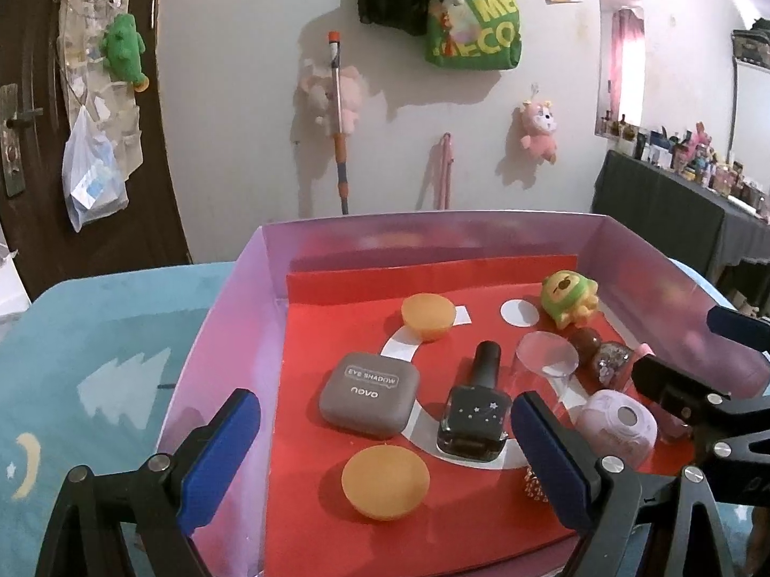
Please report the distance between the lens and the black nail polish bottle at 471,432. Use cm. 14.2 cm.
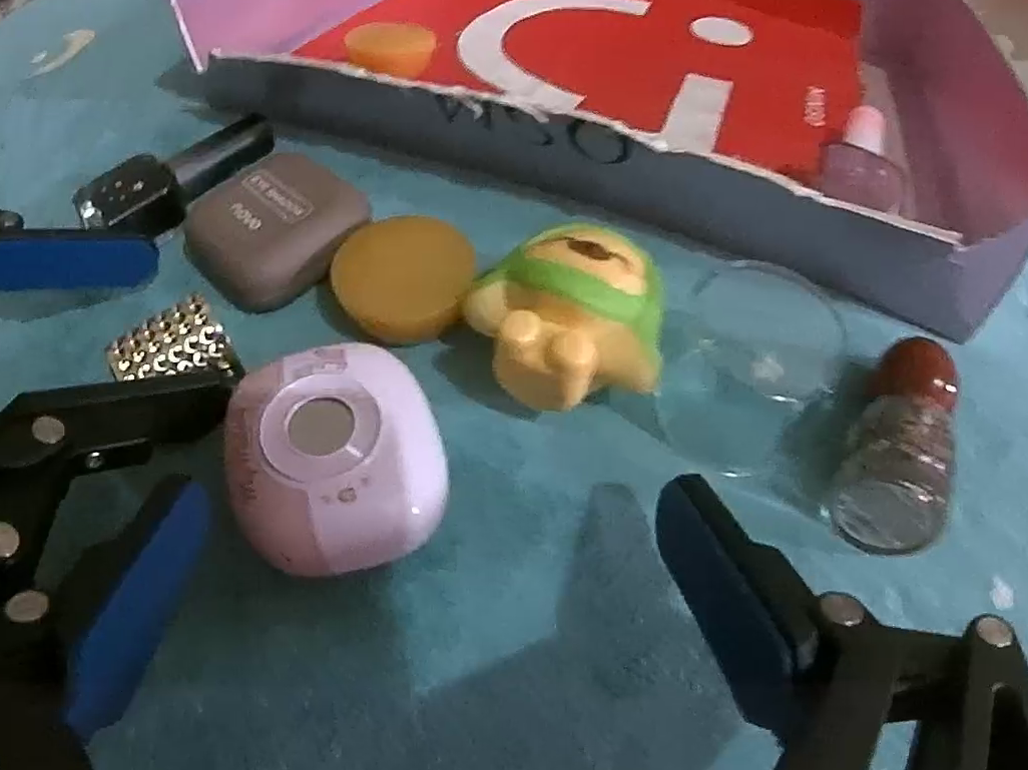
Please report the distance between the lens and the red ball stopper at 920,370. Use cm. 11.1 cm.
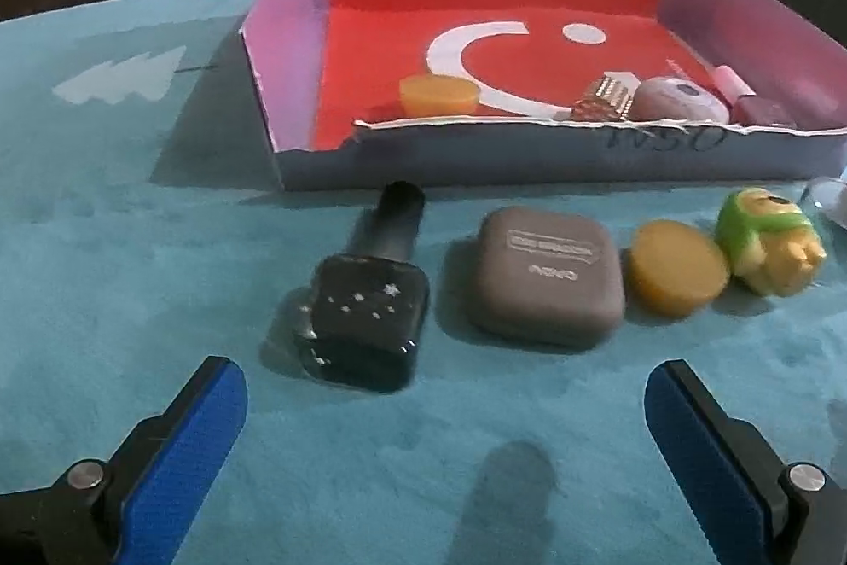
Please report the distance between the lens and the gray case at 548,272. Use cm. 15.7 cm.
